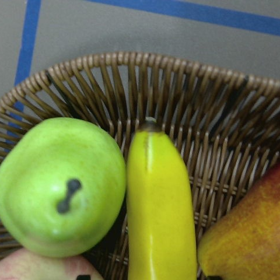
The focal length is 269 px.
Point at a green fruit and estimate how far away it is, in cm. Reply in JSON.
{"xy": [56, 186], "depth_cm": 12.4}
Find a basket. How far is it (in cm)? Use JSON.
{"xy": [170, 82], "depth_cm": 15.5}
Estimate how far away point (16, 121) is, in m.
0.17
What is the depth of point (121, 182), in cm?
14.4
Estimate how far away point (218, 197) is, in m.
0.17
